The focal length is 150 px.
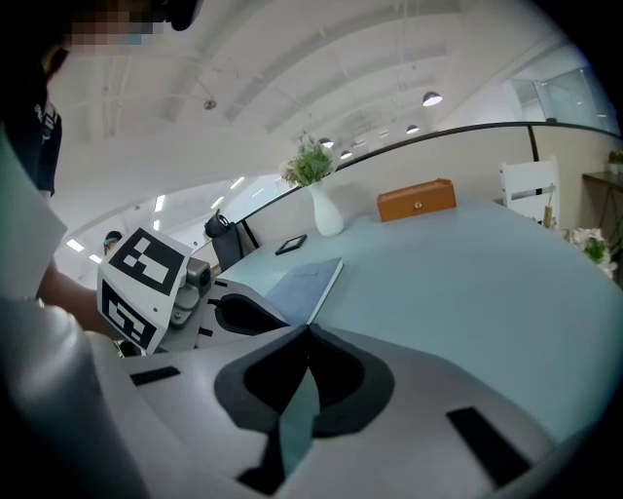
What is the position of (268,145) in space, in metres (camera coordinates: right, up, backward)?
(-1.148, 2.946, -3.440)

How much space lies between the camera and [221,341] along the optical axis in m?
0.107

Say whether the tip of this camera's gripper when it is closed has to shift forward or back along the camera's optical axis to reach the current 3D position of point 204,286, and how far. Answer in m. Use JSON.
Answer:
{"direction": "forward", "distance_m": 0.023}

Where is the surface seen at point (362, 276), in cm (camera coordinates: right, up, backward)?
(9.4, -4.2, -25.3)

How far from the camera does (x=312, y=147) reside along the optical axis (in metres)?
0.401

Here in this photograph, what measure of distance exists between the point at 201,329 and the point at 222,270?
4.154 ft

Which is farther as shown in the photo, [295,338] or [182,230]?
[182,230]

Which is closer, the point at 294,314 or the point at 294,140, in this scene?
the point at 294,314

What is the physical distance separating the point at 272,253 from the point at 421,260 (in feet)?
1.963

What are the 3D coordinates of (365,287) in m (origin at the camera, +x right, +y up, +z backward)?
(0.088, -0.056, -0.222)

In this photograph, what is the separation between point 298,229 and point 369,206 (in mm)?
426

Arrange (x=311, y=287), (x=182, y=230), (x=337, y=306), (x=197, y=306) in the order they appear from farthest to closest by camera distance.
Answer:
(x=182, y=230) → (x=311, y=287) → (x=337, y=306) → (x=197, y=306)

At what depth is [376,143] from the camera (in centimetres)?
447.5

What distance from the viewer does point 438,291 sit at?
0.148 m

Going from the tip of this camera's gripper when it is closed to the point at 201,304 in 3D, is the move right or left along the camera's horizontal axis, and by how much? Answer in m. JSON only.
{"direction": "left", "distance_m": 0.101}

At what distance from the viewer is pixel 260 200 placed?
5.188 m

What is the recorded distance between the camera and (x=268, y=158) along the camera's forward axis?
11.359 feet

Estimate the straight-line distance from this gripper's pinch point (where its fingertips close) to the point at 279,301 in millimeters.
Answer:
169

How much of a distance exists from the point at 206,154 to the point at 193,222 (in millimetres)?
2857

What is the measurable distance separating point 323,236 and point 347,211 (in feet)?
0.731

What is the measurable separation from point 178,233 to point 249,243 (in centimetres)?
466.9

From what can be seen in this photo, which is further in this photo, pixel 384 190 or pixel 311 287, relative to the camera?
pixel 384 190

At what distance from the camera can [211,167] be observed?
7.653 ft

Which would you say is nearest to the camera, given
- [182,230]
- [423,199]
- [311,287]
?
[311,287]

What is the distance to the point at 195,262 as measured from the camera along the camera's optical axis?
121 mm

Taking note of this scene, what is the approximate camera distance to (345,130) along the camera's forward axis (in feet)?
13.627

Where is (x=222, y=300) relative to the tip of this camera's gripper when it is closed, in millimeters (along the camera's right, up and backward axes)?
(-88, 1, -36)
